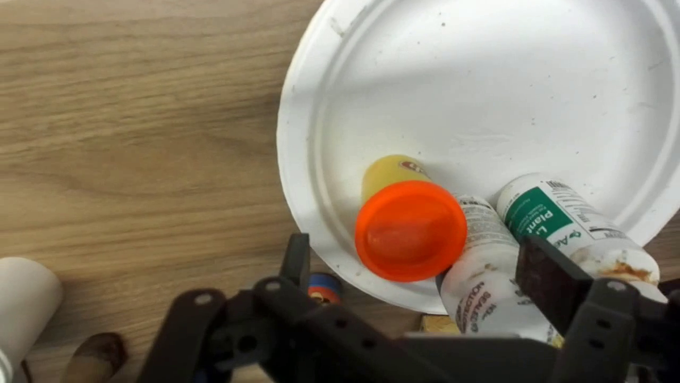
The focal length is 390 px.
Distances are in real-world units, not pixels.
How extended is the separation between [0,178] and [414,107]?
0.756ft

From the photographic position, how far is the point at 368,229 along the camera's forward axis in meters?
0.172

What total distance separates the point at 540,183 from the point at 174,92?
19.6cm

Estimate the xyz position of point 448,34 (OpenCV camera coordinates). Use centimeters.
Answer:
(5.1, -7.6, 18.6)

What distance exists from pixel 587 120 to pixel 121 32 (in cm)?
23.8

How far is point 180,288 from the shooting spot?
25.5 cm

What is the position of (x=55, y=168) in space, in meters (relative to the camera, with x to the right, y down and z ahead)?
(-0.158, -0.014, 0.215)

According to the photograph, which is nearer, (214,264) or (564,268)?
(564,268)

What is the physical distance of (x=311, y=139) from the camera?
0.630 feet

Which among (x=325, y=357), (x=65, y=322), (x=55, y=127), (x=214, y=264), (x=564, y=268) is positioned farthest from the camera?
(x=65, y=322)

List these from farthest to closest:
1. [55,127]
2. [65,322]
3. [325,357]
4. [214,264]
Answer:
1. [65,322]
2. [214,264]
3. [55,127]
4. [325,357]

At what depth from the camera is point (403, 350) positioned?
0.081m

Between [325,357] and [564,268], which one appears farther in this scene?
[564,268]

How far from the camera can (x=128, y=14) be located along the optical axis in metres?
0.181

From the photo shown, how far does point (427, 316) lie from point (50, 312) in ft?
0.790

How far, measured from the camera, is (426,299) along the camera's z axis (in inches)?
9.39

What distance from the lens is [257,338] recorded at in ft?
0.373

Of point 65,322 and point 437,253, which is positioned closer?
point 437,253

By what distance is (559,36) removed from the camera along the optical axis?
0.615 ft

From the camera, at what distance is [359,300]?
0.263 meters

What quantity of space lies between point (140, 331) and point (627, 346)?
28.2 centimetres

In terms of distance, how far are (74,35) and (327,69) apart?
12.2cm

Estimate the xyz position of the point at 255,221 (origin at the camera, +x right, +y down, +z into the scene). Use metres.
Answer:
(-0.051, 0.016, 0.233)
